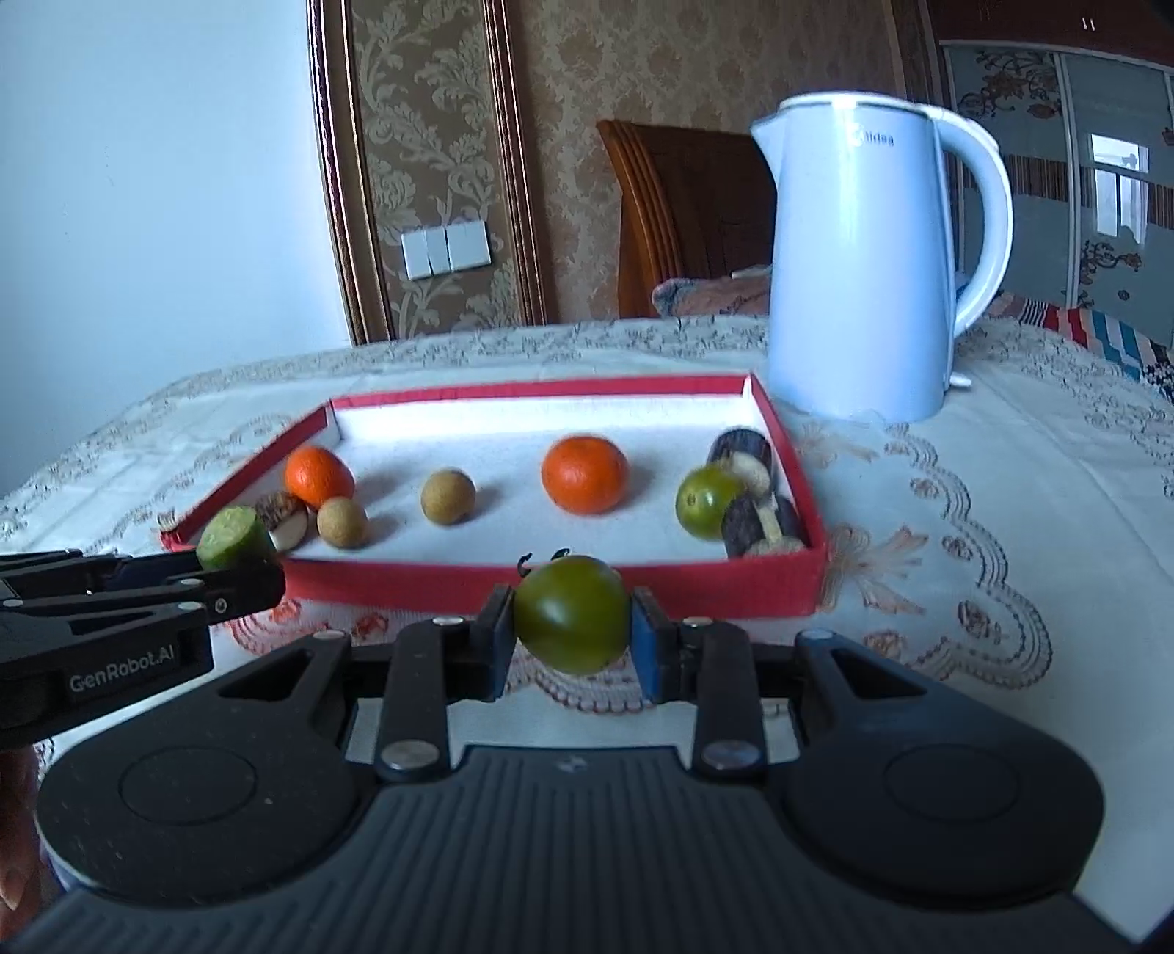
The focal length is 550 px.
A rope from the camera is just long enough to reach the green fruit seen at [572, 617]. Would it reach the bigger orange seen at [585, 472] too?
(A) yes (B) no
Answer: (B) no
For the white kettle and the green fruit seen at [572, 617] to be equally far from the camera by moving only the white kettle, should the white kettle go toward the camera or away from the camera?
(A) away from the camera (B) toward the camera
Answer: (B) toward the camera
Going to the small round tan fruit seen at [450, 494] after the white kettle, would the gripper head right or left?
(A) right (B) left
Answer: (B) left
If the white kettle stays put and the green fruit seen at [572, 617] is nudged so they touch, which way is the green fruit seen at [572, 617] nudged, left or right, as the camera sees it?
(A) left (B) right
Answer: (B) right
